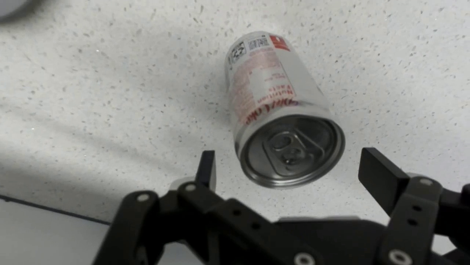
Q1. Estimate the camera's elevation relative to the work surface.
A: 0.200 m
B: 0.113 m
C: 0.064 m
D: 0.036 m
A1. A

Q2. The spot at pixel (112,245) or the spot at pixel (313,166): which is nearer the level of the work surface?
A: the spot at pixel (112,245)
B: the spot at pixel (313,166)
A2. B

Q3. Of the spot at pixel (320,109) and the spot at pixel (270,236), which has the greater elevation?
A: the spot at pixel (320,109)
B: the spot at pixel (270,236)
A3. B

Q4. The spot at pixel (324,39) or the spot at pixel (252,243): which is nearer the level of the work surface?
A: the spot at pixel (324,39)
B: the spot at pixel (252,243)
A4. A

